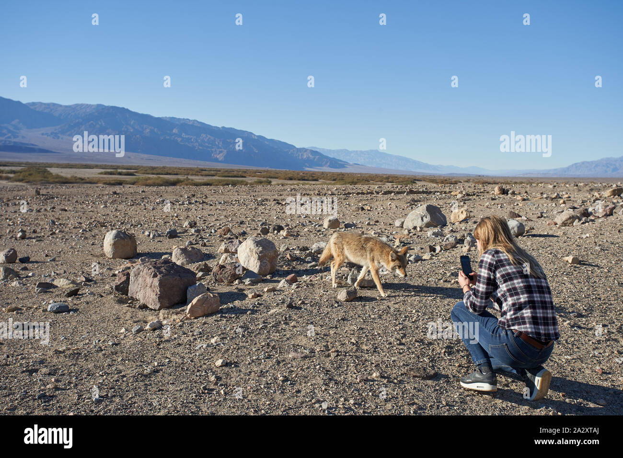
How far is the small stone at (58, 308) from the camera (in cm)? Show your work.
Edges: (47, 308), (69, 308)
Actual size ≈ 35.7 cm
Size in pixels = 69 − 47 = 22 px
Focal length ≈ 410 px
Distance from the camera = focal length × actual size / size in pixels = 410 × 35.7 / 22 = 665.3 cm
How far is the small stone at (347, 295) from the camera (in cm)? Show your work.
Edges: (336, 297), (357, 292)
Actual size ≈ 32.9 cm
Size in pixels = √((357 − 336)² + (297 − 292)²) = 22 px
Distance from the camera = focal length × actual size / size in pixels = 410 × 32.9 / 22 = 613.1 cm
